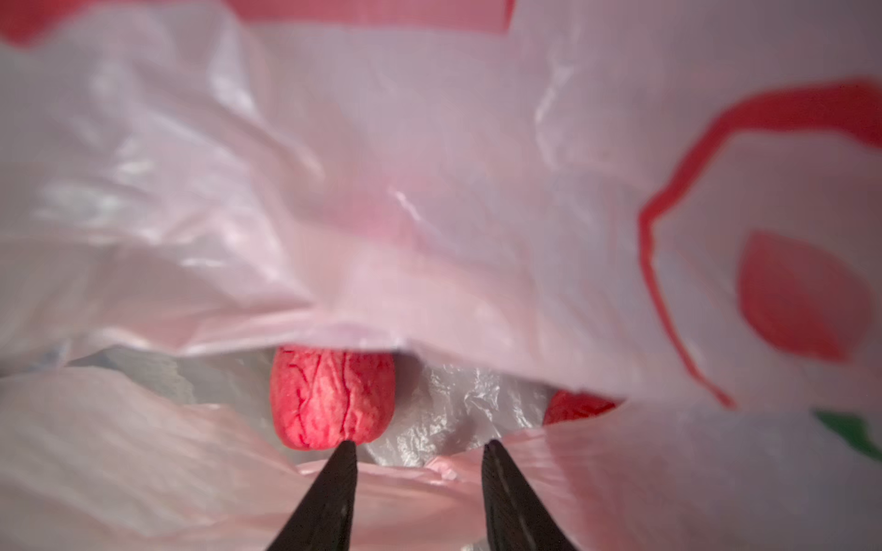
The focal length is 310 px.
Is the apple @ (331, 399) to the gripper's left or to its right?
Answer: left
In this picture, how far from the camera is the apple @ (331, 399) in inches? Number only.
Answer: 5
